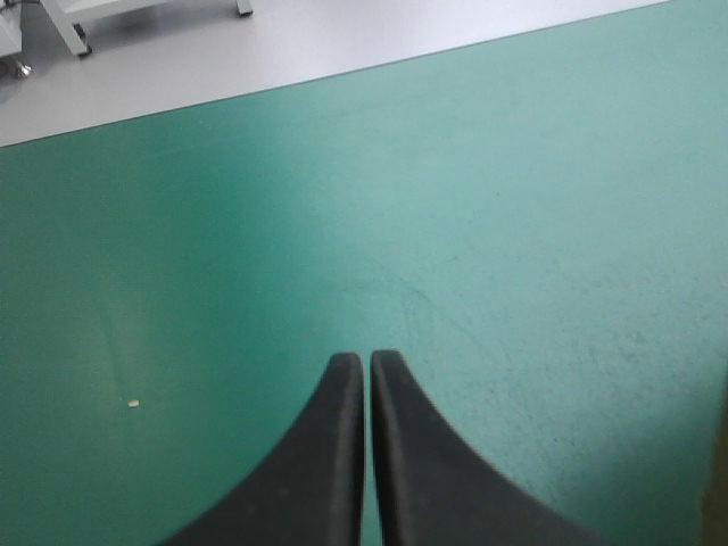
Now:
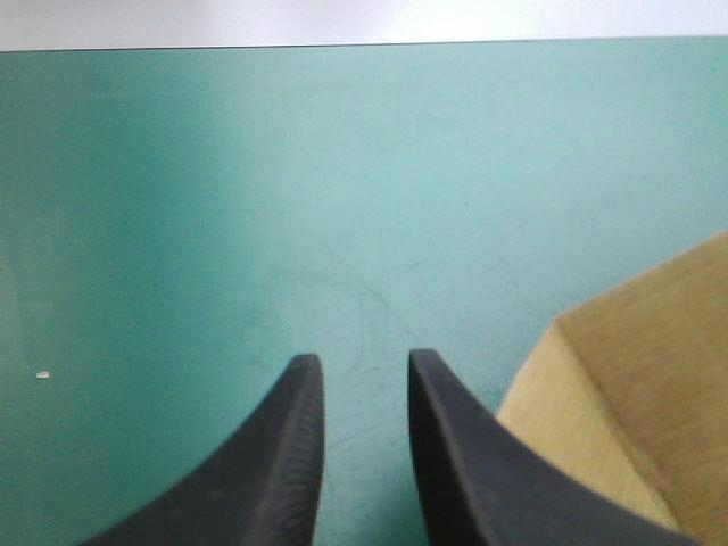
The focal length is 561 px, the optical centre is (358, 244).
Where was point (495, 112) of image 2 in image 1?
[516, 103]
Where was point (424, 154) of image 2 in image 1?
[451, 155]
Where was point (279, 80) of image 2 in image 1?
[309, 111]
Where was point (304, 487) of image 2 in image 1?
on the gripper
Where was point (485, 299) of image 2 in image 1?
[523, 283]
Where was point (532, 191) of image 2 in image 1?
[562, 173]
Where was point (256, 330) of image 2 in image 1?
[311, 339]
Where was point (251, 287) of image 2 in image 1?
[303, 301]
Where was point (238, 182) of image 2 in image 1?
[282, 210]
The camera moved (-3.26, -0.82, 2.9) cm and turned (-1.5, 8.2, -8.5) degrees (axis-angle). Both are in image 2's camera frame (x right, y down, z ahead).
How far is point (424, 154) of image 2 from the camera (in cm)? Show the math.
In image 1: (451, 155)
Lens distortion: small
With the camera's turn undone = (451, 155) rotated by (1.5, -8.2, 8.5) degrees = (383, 150)
Shift in x = 383 - 424 = -41 px
Pixels from centre = 383 - 358 = 25 px
Depth = (focal length × move right - pixels from centre × move ahead) / shift = (561 × (-3.26) - 25 × 2.9) / (-41) = (-1828.86 - 72.5) / (-41) = -1901.36 / (-41) = 46.4 cm
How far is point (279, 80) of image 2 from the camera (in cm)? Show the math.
In image 1: (309, 111)
Lens distortion: small
With the camera's turn undone = (309, 111) rotated by (1.5, -8.2, 8.5) degrees = (248, 80)
Shift in x = 248 - 279 = -31 px
Pixels from centre = 248 - 358 = -110 px
Depth = (focal length × move right - pixels from centre × move ahead) / shift = (561 × (-3.26) - (-110) × 2.9) / (-31) = (-1828.86 - (-319)) / (-31) = -1509.86 / (-31) = 48.7 cm
